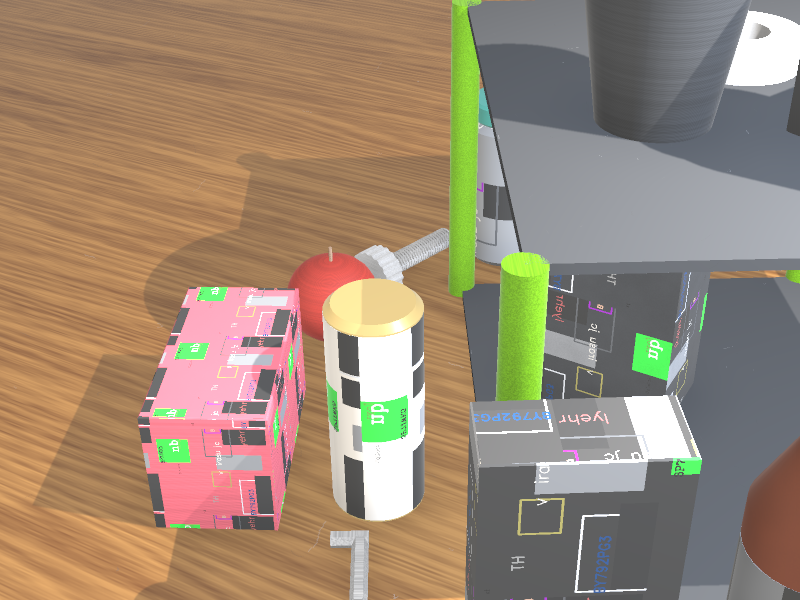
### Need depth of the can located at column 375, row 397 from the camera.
23.2in

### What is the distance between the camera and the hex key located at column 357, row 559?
23.9in

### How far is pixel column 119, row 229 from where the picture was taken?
36.9in

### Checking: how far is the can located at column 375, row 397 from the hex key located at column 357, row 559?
3.6in

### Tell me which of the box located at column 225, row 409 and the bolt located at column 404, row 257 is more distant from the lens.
The bolt

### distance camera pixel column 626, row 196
19.7in

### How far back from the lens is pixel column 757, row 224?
18.8in

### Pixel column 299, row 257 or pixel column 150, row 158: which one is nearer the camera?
Pixel column 299, row 257

